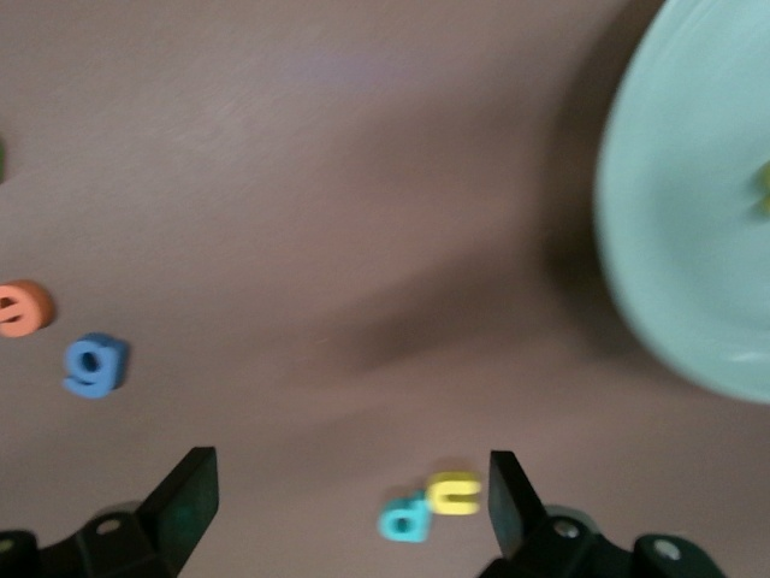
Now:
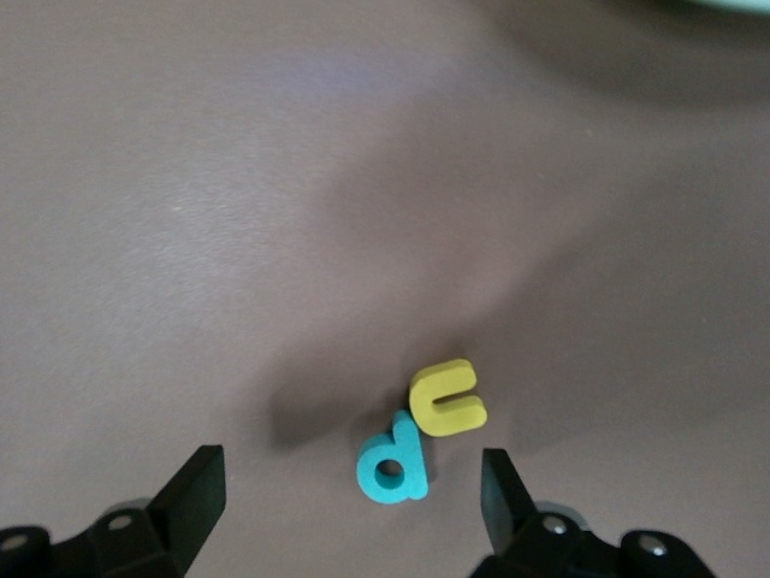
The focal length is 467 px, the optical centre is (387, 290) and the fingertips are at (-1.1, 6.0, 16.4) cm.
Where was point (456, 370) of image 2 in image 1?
[465, 482]
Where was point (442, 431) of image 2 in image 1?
[445, 512]
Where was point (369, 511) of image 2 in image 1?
[380, 543]
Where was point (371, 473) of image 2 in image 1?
[387, 523]
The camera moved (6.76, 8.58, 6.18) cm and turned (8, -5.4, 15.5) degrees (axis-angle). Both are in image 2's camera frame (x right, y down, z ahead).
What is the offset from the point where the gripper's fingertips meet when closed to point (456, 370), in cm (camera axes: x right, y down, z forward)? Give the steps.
In image 1: (465, 482)
Lens distortion: small
With the camera's turn undone = (465, 482) rotated by (-8, 5.4, -15.5) degrees = (581, 531)
Shift in y = 531 - 370 = 161 px
Pixels from centre = 531 - 290 = 241 px
Depth = (focal length × move down - pixels from centre × move ahead) / shift = (467 × 8.58 - 241 × 6.18) / 161 = (4006.86 - 1489.38) / 161 = 2517.48 / 161 = 15.6 cm
Right of the camera = (x - centre x) × depth / focal length = (456 - 387) × 15.6 / 467 = 2.3 cm
Down from the camera = (y - centre y) × depth / focal length = (370 - 290) × 15.6 / 467 = 2.7 cm
Offset = (right, down, depth) - fingertips = (2.3, 2.7, 15.6) - (-1.1, 6.0, 16.4) = (3.4, -3.3, -0.8) cm
Would closing now pinch that exact spot? no
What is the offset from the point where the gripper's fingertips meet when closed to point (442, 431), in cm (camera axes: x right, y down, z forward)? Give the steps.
In image 1: (445, 512)
Lens distortion: small
With the camera's turn undone = (445, 512) rotated by (-8, 5.4, -15.5) degrees = (570, 571)
Shift in y = 571 - 431 = 140 px
Pixels from centre = 571 - 290 = 281 px
Depth = (focal length × move down - pixels from centre × move ahead) / shift = (467 × 8.58 - 281 × 6.18) / 140 = (4006.86 - 1736.58) / 140 = 2270.28 / 140 = 16.2 cm
Right of the camera = (x - centre x) × depth / focal length = (442 - 387) × 16.2 / 467 = 1.9 cm
Down from the camera = (y - centre y) × depth / focal length = (431 - 290) × 16.2 / 467 = 4.9 cm
Offset = (right, down, depth) - fingertips = (1.9, 4.9, 16.2) - (-1.1, 6.0, 16.4) = (3.0, -1.1, -0.2) cm
Would closing now pinch that exact spot? maybe
